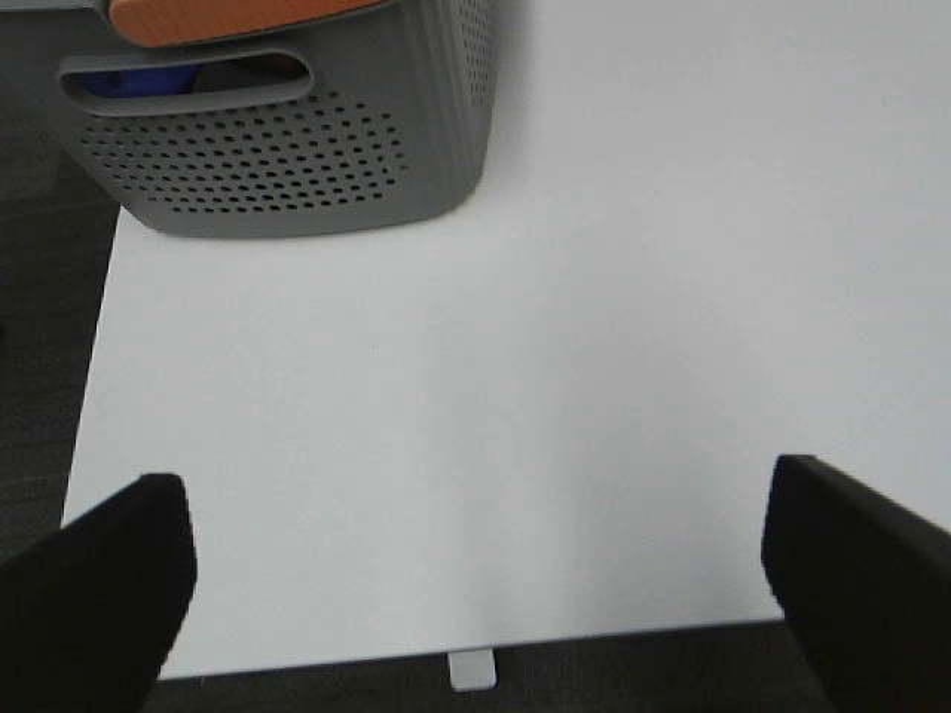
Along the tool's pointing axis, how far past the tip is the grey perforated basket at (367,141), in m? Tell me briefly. About 0.296 metres along the axis.
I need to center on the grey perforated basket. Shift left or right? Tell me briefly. From what I can see, left.
